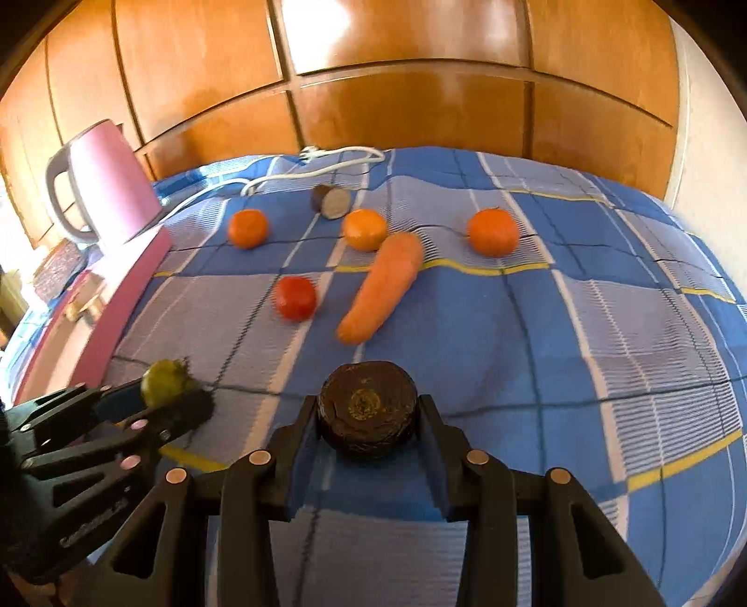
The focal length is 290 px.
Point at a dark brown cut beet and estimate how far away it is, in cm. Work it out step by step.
Pixel: (367, 407)
Edges: (318, 410), (416, 410)
Span in the image = 416 - 318 = 98 px
Actual span ≈ 3.7 cm
Depth = focal length × actual span / span in the image = 290 × 3.7 / 98 = 10.9 cm
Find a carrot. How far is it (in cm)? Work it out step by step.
Pixel: (398, 262)
Edges: (364, 280), (400, 299)
Span in the image = √((400 - 364)² + (299 - 280)²) = 41 px
Actual span ≈ 2.4 cm
Depth = focal length × actual span / span in the image = 290 × 2.4 / 41 = 17.0 cm
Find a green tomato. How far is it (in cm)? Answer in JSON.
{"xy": [167, 380], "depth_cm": 11.8}
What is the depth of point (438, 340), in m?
0.153
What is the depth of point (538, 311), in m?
0.156
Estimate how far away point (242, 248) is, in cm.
25.5
